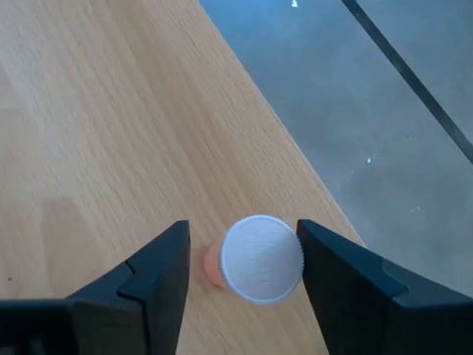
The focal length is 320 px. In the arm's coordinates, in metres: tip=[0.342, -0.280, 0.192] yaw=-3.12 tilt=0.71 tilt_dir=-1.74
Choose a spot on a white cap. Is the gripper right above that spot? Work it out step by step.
White cap: at (261, 249)
Going straight down, the gripper lands at: (248, 232)
Error right in the picture ≈ 0.001 m
Error up in the picture ≈ -0.008 m
Picture right, in the arm's axes = (cos(yaw), sin(yaw)) = (cos(-3.12), sin(-3.12)) = (-1.000, -0.022)
Picture up, in the arm's axes = (-sin(yaw), cos(yaw)) = (0.022, -1.000)
Move = error right × picture right + error up × picture up = 0.001 × (-1.000, -0.022) + (-0.008) × (0.022, -1.000) = (-0.001, 0.008) m
New position = tip + move = (0.342, -0.280) + (-0.001, 0.008) = (0.341, -0.272) m
Length of the move = √((-0.001)² + 0.008²) = 0.008 m
Lined up (within 0.02 m)? 0.008 < 0.02, so yes
